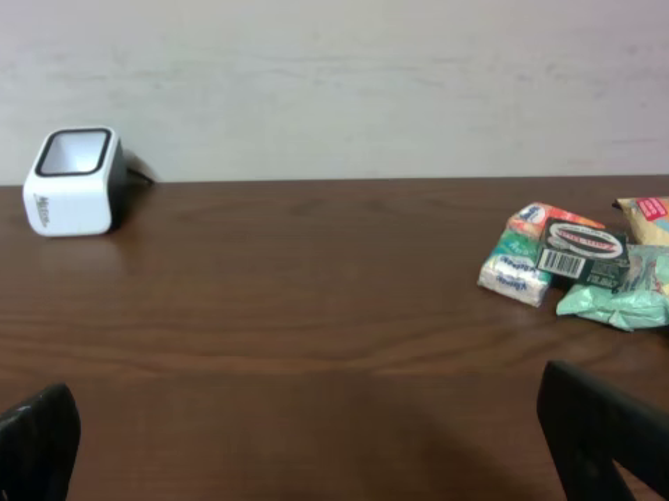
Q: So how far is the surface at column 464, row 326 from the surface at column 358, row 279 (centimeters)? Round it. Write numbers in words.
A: Ten centimetres
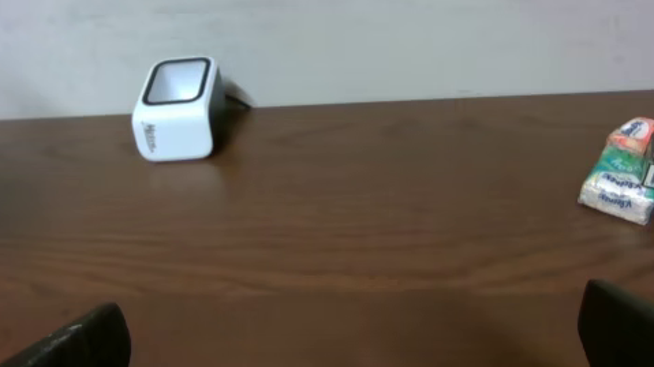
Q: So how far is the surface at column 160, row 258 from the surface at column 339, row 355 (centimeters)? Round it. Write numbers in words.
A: Eighteen centimetres
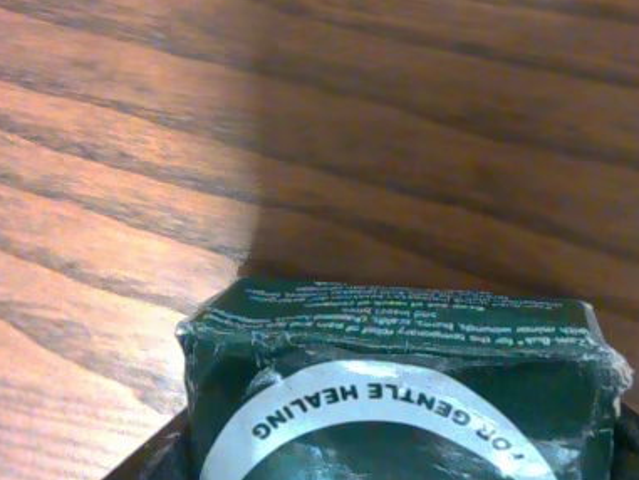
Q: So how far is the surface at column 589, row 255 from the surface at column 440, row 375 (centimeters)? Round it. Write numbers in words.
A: Four centimetres
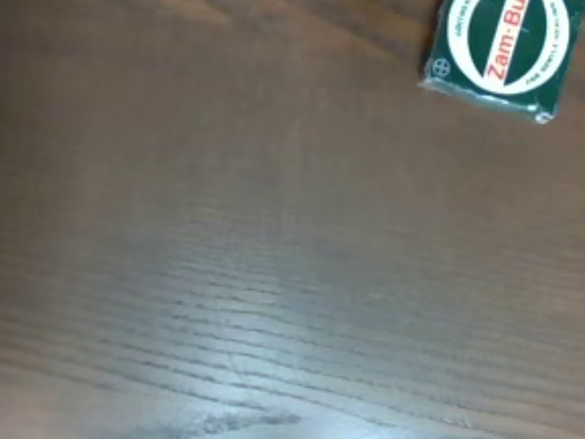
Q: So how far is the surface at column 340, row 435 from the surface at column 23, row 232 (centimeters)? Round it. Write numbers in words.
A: Eighteen centimetres
